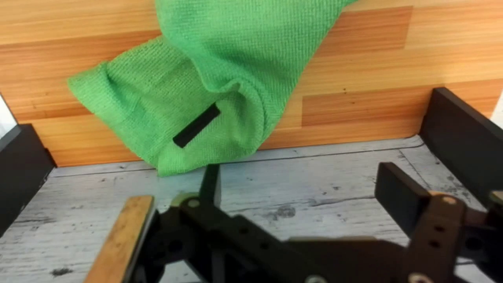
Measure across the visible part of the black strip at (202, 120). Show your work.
True size ≈ 4.3 cm
Edge pixels: (176, 144), (217, 108)
Apparent size = √((217 − 176)² + (144 − 108)²) = 55 px
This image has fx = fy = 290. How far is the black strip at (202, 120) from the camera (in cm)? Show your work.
Distance = focal length × true size / apparent size = 290 × 4.3 / 55 = 22.7 cm
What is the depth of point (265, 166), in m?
0.251
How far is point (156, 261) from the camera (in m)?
0.111
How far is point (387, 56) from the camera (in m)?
0.219
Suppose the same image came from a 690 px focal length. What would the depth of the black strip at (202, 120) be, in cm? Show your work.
Distance = focal length × true size / apparent size = 690 × 4.3 / 55 = 53.9 cm
